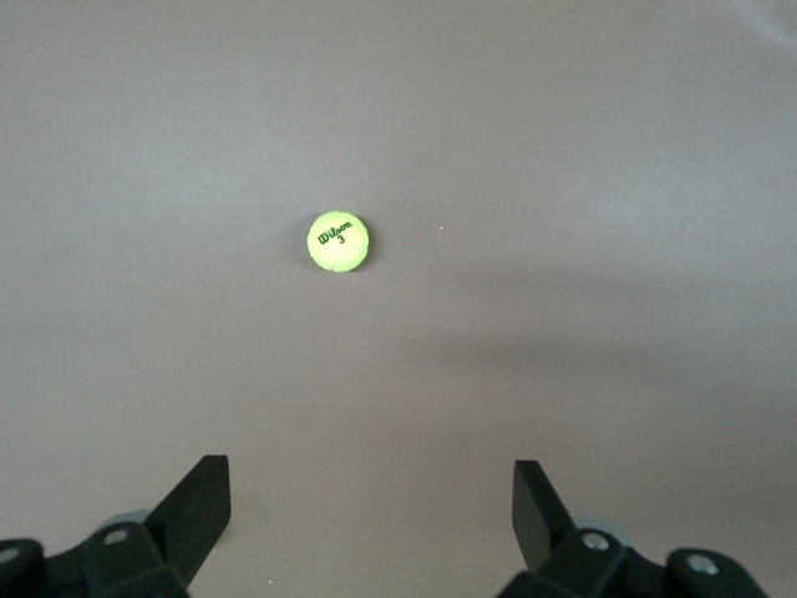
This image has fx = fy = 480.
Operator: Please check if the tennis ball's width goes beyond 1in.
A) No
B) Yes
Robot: B)
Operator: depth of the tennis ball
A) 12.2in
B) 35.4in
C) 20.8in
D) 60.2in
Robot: C)
